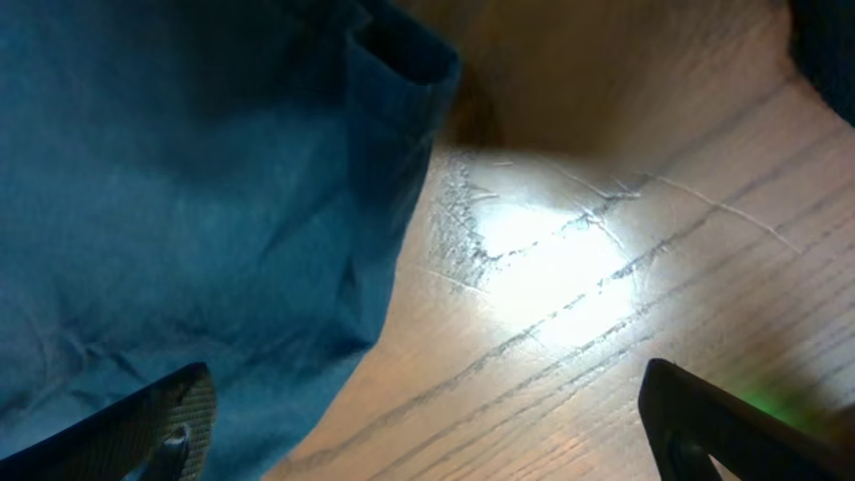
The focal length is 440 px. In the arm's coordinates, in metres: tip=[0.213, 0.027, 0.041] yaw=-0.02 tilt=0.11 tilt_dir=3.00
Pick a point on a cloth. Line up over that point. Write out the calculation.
Cloth: at (218, 122)
Where the gripper would land: (443, 275)
Gap right in the picture: about -0.068 m
Gap up in the picture: about 0.050 m
Picture right, in the arm's axes = (cos(yaw), sin(yaw)) = (cos(-0.02), sin(-0.02)) = (1.000, -0.020)
Picture up, in the arm's axes = (-sin(yaw), cos(yaw)) = (0.020, 1.000)
Move = gap right * picture right + gap up * picture up = -0.068 * (1.000, -0.020) + 0.050 * (0.020, 1.000) = (-0.067, 0.051) m
New position = tip + move = (0.213, 0.027) + (-0.067, 0.051) = (0.146, 0.078) m
Distance to move = sqrt((-0.067)^2 + 0.051^2) = 0.084 m
Already lined up (within 0.02 m)? 0.084 >= 0.02, so no
